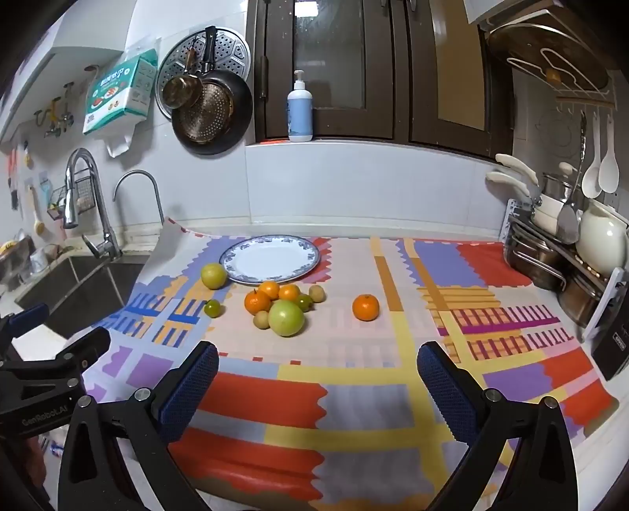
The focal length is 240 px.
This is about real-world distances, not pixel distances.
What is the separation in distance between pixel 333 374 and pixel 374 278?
0.23 metres

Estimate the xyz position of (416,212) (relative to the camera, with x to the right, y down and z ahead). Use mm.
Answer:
(251, -148, 572)

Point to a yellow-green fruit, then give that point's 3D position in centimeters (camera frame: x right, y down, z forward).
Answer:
(213, 276), at (-18.7, 1.1, 40.6)

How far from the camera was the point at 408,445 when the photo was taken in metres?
0.18

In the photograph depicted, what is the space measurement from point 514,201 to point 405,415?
0.62m

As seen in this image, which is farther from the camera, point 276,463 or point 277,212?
point 277,212

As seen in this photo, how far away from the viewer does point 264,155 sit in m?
0.52

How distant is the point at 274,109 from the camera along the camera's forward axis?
0.52 metres

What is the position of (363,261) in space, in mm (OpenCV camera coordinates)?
(97, -20, 521)

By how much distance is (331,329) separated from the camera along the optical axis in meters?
0.34

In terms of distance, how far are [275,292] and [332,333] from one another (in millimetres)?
117

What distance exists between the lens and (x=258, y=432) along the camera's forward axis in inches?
7.98

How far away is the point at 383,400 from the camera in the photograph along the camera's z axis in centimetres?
23.7

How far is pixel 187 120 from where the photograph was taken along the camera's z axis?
1.433 feet

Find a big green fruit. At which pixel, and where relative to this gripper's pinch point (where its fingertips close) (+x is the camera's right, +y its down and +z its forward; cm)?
[286, 317], offset (-4.3, 2.6, 18.3)

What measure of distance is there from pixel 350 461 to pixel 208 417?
15.6cm

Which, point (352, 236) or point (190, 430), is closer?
point (190, 430)

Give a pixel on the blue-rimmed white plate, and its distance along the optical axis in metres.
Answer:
(269, 258), 0.526 metres

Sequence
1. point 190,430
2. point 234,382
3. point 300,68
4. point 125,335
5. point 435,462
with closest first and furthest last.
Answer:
point 435,462, point 190,430, point 234,382, point 125,335, point 300,68

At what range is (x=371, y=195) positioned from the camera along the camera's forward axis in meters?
0.56
